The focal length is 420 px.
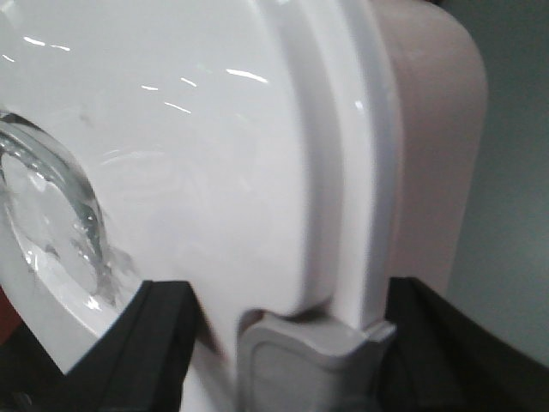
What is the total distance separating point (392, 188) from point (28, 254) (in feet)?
0.741

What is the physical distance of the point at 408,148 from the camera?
92 millimetres

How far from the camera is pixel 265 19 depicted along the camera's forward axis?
0.263 ft

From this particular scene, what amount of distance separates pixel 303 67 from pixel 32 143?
109 mm

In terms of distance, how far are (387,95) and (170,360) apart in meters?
0.066

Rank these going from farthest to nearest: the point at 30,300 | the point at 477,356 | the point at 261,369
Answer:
1. the point at 30,300
2. the point at 261,369
3. the point at 477,356

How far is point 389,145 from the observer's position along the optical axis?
84 millimetres

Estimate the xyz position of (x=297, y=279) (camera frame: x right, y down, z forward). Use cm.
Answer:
(0.5, 1.8, 8.9)

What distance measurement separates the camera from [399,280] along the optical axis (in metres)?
0.103

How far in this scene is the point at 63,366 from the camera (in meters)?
0.278

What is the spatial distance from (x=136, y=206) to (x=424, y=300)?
72 mm

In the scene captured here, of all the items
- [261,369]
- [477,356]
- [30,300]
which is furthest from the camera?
[30,300]

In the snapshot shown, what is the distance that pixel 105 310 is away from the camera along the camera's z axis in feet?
0.592

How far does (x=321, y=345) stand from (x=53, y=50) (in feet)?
0.312

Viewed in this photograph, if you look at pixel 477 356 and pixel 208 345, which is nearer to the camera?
pixel 477 356

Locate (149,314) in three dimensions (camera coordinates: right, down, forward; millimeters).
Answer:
(-26, 26, 90)

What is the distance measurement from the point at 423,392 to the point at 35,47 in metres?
0.126

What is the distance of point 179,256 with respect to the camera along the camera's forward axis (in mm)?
114

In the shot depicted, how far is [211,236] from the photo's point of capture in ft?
0.338

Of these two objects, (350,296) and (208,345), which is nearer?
(350,296)

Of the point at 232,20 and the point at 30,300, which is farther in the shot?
the point at 30,300

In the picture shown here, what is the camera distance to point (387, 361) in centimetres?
8.9

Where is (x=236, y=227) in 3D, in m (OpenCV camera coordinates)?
(-0.009, 0.008, 0.097)
